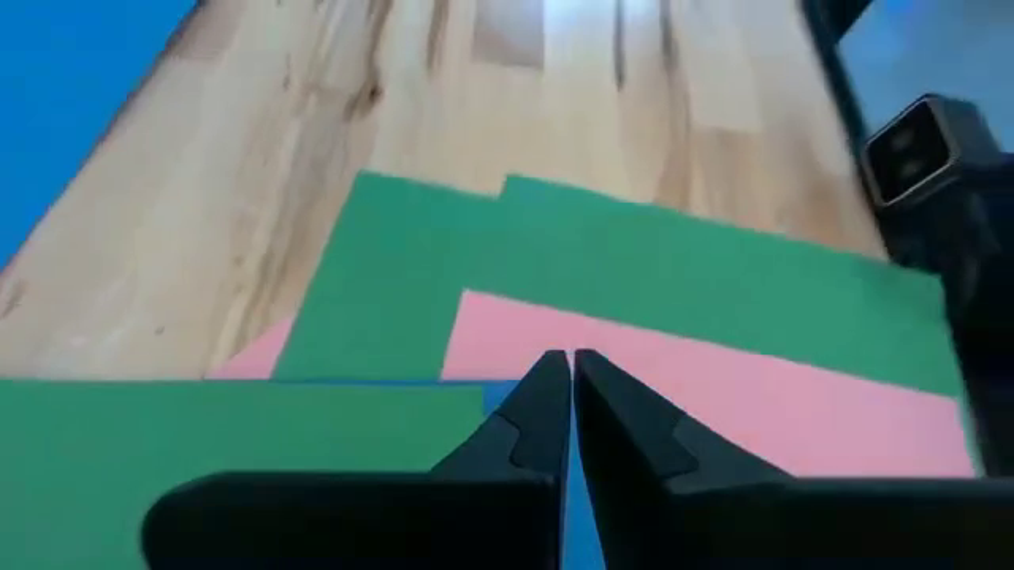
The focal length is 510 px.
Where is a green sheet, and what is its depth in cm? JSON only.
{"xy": [650, 268], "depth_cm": 25.2}
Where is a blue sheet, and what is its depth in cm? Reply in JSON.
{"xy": [83, 48], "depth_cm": 27.3}
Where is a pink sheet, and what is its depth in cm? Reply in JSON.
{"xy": [832, 425], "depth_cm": 22.4}
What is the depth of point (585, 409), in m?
0.089
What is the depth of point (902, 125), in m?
0.266
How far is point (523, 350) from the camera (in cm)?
22.5
